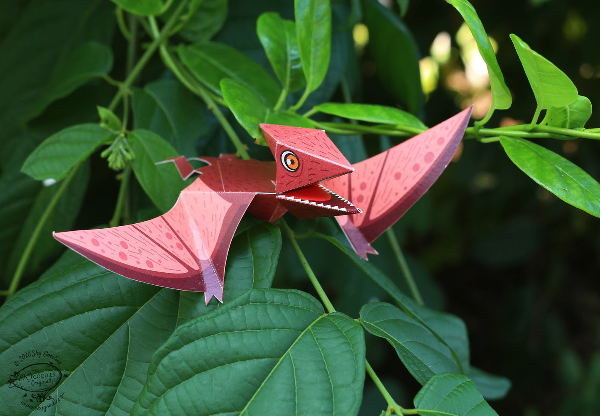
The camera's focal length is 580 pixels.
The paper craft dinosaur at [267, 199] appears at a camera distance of 11.9 in.
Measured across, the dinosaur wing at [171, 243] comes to 2.0 in.
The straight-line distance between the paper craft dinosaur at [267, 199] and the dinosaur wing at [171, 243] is 2.1 in.
